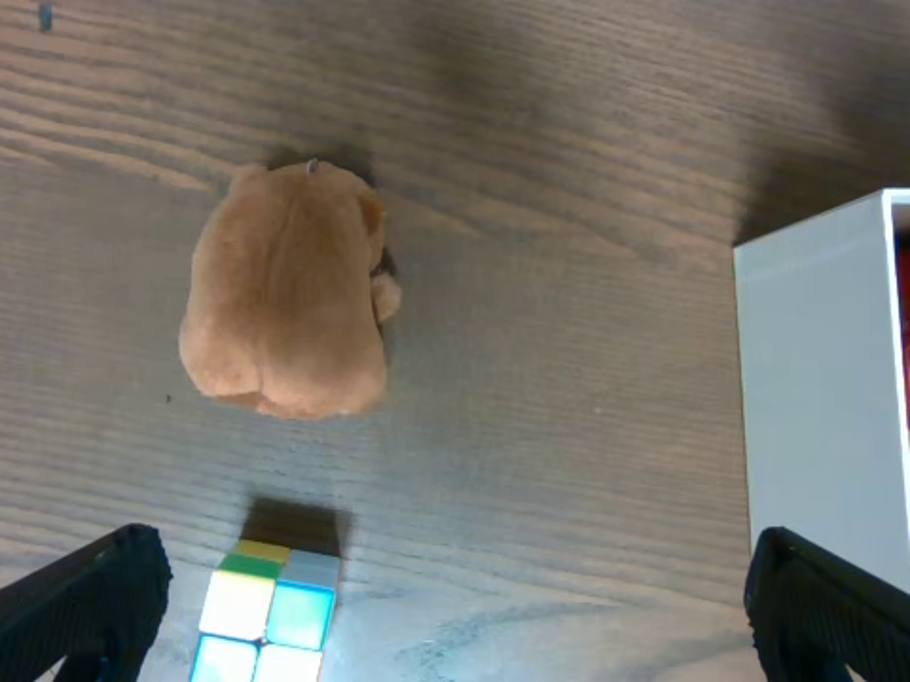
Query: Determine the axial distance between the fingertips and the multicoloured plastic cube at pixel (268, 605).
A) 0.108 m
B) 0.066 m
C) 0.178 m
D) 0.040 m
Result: A
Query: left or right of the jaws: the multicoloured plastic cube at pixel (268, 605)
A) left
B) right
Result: A
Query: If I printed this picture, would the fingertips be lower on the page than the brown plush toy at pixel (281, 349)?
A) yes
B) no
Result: A
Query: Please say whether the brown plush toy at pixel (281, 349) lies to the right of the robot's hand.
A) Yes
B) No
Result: B
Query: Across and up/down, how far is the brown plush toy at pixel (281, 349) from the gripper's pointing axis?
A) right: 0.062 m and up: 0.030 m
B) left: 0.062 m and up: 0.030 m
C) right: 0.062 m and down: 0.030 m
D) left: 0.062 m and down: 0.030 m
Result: D
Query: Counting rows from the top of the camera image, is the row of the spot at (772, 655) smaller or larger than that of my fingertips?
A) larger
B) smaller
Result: A
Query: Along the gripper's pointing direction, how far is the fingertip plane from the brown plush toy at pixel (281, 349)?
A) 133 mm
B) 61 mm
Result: A
